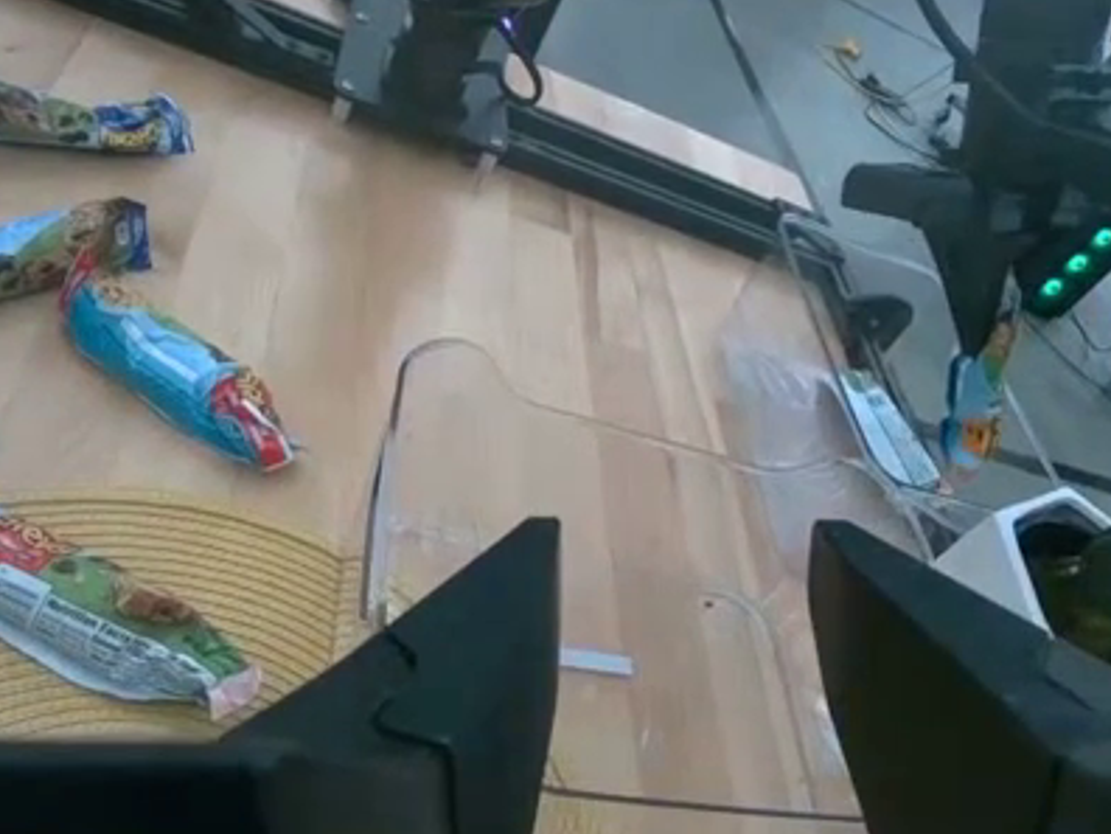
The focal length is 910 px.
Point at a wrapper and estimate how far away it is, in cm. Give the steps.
Pixel: (113, 636)
Edges: (48, 668), (108, 560)
Span in pixels = sqrt((108 - 48)**2 + (668 - 560)**2) = 124 px
Actual span ~ 4.0 cm
Depth = focal length * actual span / span in pixels = 910 * 4.0 / 124 = 29.4 cm
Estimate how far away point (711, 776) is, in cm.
41.0
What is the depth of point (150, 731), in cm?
31.2
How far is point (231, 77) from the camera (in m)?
0.592
